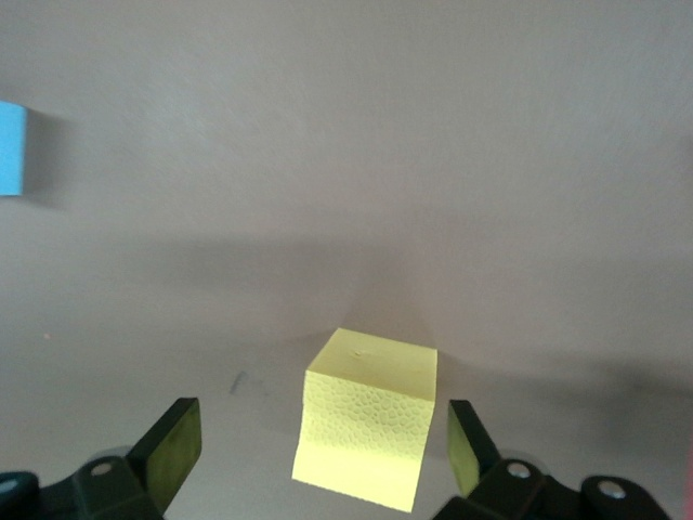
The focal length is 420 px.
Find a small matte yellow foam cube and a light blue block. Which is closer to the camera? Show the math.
Small matte yellow foam cube: pixel (369, 390), depth ~ 18.0 cm
Light blue block: pixel (11, 159), depth ~ 27.4 cm
Compare the depths: 18.0 < 27.4
Answer: small matte yellow foam cube
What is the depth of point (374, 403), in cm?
18.0
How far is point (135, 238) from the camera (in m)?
0.270
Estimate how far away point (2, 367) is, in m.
0.318
